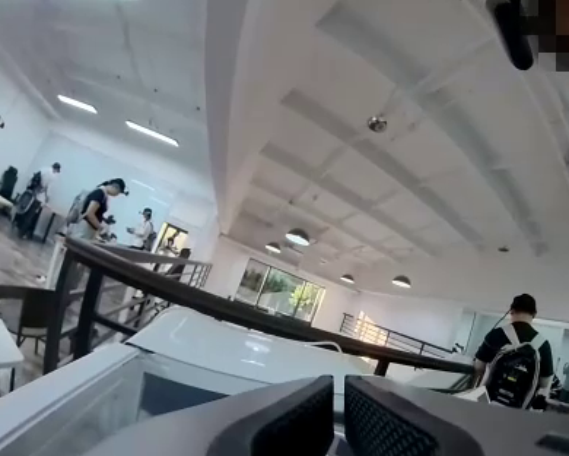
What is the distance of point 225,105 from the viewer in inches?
63.15

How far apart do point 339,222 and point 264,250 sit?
232.1 cm

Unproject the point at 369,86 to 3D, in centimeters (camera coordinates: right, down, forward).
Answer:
(98.5, -184.6, 249.6)

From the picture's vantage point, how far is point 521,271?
119.76 inches

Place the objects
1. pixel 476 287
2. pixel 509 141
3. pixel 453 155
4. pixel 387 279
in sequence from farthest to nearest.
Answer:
pixel 387 279 → pixel 476 287 → pixel 453 155 → pixel 509 141

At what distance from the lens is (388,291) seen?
594.7 cm

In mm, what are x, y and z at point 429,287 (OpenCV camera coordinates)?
(4028, 1587, 5091)

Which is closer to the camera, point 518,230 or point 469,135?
point 469,135

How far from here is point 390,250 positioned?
629.8 centimetres

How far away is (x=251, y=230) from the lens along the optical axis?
6801 mm

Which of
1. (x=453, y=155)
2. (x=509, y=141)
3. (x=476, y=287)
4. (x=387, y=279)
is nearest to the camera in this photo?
(x=509, y=141)

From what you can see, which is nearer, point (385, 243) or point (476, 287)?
point (476, 287)

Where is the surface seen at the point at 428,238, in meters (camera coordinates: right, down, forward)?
(3.929, 0.198, 5.223)

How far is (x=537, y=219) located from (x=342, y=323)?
5.470 metres

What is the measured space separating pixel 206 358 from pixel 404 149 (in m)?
3.776

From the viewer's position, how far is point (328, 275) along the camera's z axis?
6445mm

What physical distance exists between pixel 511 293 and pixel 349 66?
5.456 metres

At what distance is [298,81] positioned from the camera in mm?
2968

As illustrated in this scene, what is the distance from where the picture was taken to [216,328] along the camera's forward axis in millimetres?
467

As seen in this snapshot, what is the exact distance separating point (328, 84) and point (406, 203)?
2.975 meters

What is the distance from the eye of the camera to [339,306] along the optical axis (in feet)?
19.849

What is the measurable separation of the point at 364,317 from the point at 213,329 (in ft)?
20.495

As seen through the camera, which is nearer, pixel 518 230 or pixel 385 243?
pixel 518 230
